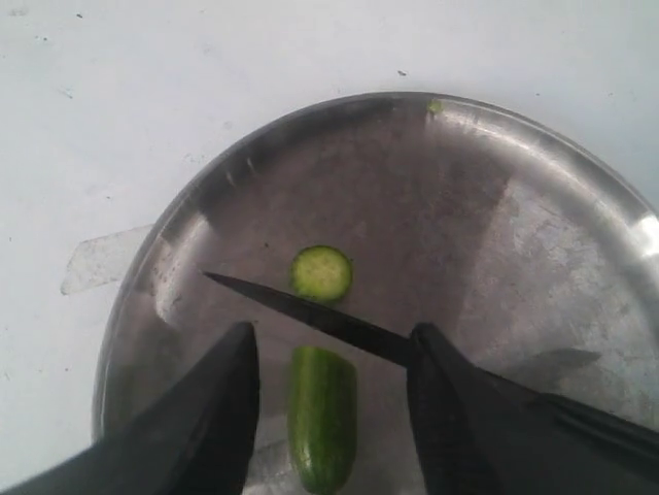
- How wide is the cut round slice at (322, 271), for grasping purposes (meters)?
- Approx. 0.025 meters
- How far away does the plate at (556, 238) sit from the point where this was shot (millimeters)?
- Approx. 240 millimeters
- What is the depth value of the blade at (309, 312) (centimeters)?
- Approx. 20.6 centimeters
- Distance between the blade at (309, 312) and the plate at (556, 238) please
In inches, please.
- Approx. 4.8 inches
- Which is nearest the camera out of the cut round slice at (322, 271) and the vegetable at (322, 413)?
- The vegetable
